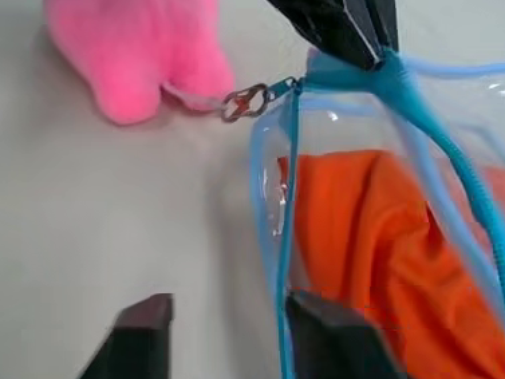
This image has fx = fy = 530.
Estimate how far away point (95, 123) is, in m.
0.266
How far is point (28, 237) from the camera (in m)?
0.217
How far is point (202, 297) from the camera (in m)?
0.210
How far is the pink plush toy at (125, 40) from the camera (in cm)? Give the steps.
Real size ~ 7.7 cm
Edges: (61, 53), (217, 23)
Size in pixels = sqrt((217 - 61)**2 + (53 - 23)**2) = 159 px
Distance from the camera = focal length * real size / size in pixels = 530 * 7.7 / 159 = 25.7 cm
